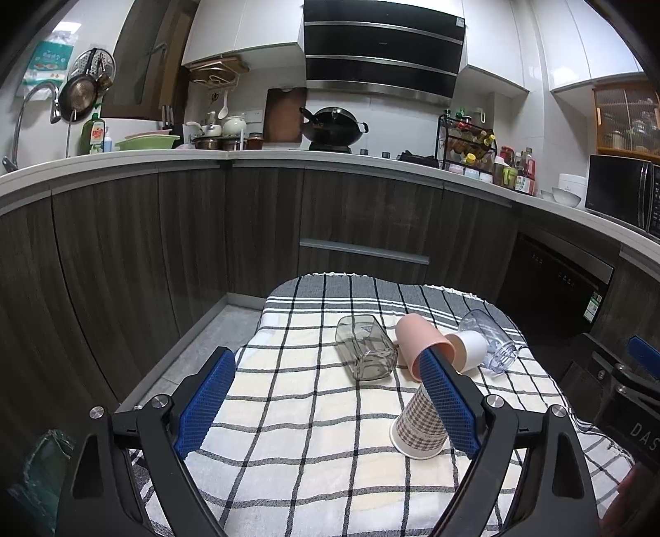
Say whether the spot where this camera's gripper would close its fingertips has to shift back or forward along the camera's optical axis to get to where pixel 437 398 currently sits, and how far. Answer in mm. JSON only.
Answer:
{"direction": "back", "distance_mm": 43}

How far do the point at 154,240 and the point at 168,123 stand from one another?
87.8 cm

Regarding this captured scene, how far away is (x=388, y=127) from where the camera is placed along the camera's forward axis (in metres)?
1.32

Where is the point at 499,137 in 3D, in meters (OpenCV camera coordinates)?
(1.060, -0.871, 1.092)

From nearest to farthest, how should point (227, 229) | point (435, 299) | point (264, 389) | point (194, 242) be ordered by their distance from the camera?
point (264, 389) → point (435, 299) → point (194, 242) → point (227, 229)

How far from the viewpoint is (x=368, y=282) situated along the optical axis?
2.132 feet

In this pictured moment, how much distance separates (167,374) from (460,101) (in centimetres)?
211.2

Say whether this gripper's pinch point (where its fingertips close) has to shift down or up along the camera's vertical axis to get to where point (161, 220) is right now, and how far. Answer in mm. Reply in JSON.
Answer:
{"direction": "up", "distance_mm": 235}

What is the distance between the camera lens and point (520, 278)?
2.811 feet

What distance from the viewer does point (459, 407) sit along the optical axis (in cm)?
6.8

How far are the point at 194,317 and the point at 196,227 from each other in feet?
1.30

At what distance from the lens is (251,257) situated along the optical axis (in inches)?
47.18

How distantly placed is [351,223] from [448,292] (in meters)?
0.56

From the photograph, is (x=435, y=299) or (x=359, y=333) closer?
(x=359, y=333)

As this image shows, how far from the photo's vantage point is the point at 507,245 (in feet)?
3.15

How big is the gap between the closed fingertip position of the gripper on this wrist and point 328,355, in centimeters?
26.6

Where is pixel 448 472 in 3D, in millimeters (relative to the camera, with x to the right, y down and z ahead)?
(136, 214, 196)

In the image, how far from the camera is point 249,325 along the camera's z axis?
1.22 meters

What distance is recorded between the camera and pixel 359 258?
111.6 centimetres

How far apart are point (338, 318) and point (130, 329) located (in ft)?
2.16

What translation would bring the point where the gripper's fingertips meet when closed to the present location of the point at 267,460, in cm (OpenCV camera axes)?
(-6.1, 15.1, 7.8)

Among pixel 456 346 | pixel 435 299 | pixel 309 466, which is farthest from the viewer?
pixel 435 299

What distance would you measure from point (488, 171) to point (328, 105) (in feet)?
3.44

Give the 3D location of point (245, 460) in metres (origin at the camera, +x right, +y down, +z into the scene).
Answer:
(-0.083, 0.186, 0.204)

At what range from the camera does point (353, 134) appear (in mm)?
1116

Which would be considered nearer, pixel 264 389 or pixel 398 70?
pixel 264 389

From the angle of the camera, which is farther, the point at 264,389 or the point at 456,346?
the point at 456,346
